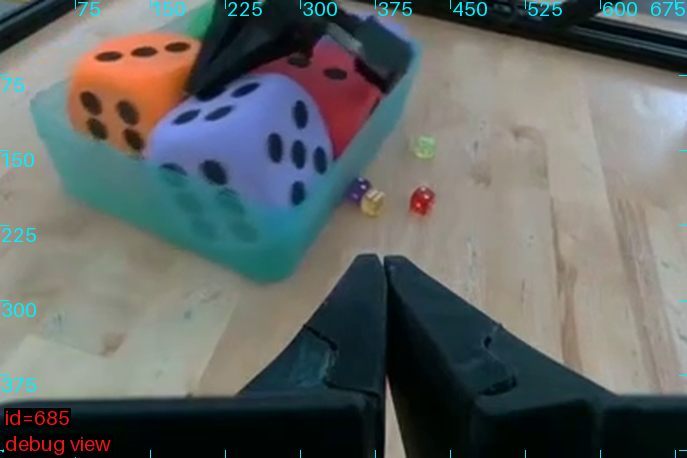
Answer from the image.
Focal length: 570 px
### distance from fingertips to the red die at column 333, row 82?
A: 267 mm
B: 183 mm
A

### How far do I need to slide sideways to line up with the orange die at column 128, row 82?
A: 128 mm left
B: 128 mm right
A

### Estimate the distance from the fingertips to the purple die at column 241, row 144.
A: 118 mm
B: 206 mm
B

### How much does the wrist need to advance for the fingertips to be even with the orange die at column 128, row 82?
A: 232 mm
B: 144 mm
A

